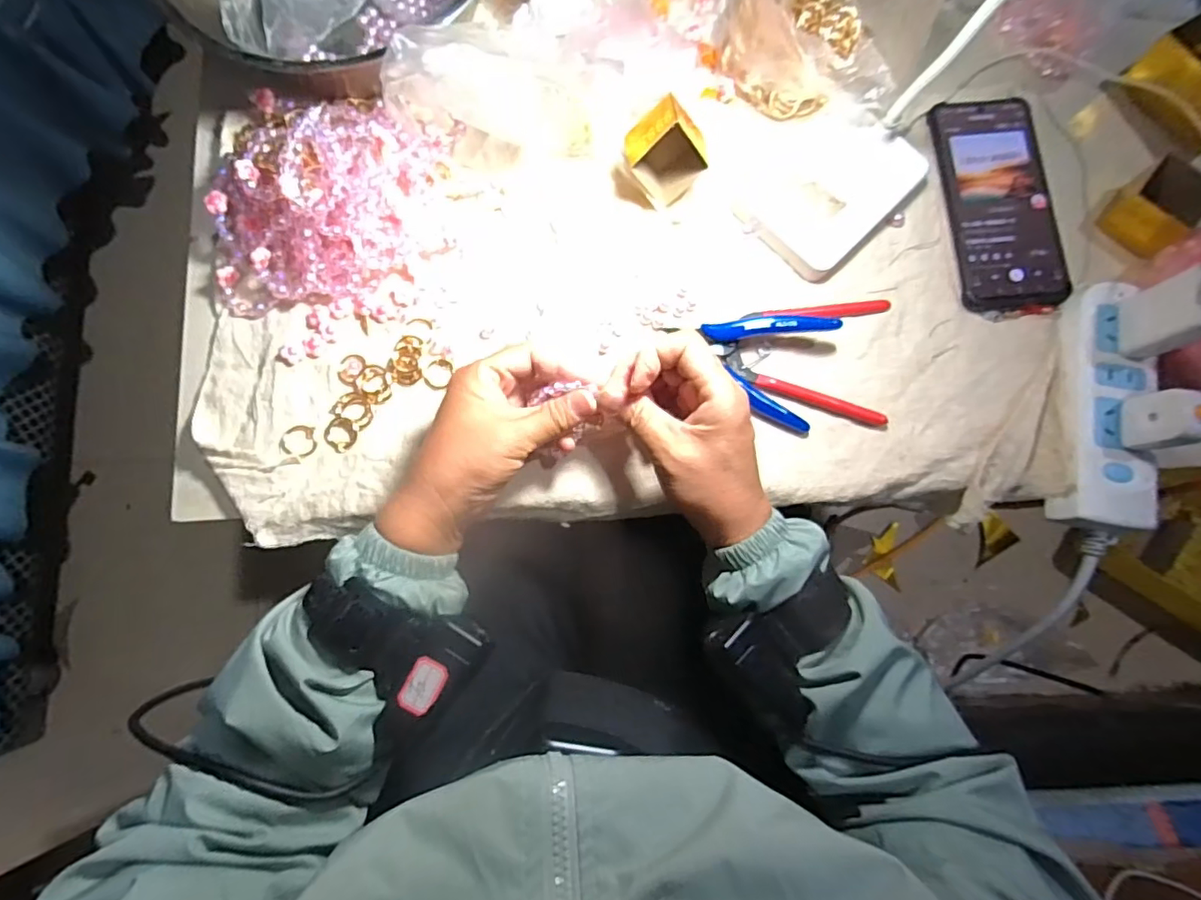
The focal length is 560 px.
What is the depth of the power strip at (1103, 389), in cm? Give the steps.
Edge pixels: (1102, 283), (1100, 527)
Actual size parallel to the image plane ≈ 16.5 cm
Size in pixels = √((1102 - 1100)² + (527 - 283)²) = 244 px
Distance from the camera = focal length · actual size / size in pixels = 560 · 16.5 / 244 = 37.9 cm
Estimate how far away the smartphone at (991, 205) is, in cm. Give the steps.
Edge pixels: (978, 102), (1020, 313)
Actual size parallel to the image plane ≈ 15.8 cm
Size in pixels = √((1020 - 978)² + (313 - 102)²) = 215 px
Distance from the camera = focal length · actual size / size in pixels = 560 · 15.8 / 215 = 41.2 cm
